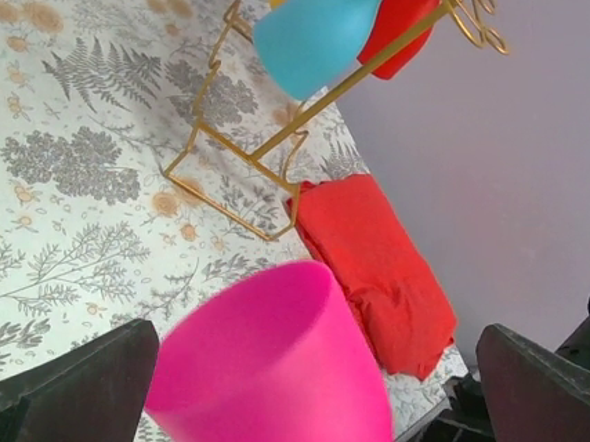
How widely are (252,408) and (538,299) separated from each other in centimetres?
75.4

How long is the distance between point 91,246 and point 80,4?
0.31 m

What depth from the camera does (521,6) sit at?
2.565 ft

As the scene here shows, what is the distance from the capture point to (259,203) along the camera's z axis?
692 millimetres

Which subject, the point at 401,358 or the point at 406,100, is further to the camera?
the point at 406,100

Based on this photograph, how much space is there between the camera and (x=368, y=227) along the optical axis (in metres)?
0.78

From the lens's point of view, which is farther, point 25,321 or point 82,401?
point 25,321

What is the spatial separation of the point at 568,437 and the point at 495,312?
2.695ft

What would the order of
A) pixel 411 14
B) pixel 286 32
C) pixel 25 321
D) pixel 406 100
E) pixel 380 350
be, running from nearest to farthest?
pixel 25 321 < pixel 286 32 < pixel 411 14 < pixel 380 350 < pixel 406 100

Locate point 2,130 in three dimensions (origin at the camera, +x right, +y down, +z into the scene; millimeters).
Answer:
(-267, -82, 510)

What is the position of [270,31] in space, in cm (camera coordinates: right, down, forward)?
(-2.2, -16.9, 49.6)

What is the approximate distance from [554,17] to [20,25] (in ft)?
2.21

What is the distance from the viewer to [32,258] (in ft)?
1.54

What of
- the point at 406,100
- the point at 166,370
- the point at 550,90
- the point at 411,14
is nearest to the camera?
the point at 166,370

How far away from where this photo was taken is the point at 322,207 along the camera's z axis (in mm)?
734

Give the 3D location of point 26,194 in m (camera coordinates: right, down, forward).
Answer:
(-0.240, -0.023, 0.495)

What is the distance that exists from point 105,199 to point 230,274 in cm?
15.2

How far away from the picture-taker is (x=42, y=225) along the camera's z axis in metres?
0.49

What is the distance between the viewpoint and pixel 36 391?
9.3 centimetres

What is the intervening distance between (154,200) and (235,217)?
10.4 cm

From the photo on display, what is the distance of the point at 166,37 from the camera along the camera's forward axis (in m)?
0.73

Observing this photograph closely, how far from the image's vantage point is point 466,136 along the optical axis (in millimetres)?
854

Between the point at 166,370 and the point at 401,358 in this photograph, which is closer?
the point at 166,370
